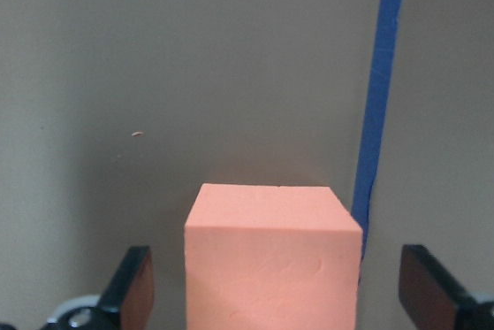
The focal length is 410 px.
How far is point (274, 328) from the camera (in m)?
0.15
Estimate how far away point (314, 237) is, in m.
0.14
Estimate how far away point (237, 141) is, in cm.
19.9
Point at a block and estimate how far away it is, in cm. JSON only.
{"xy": [274, 251], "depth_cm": 14.5}
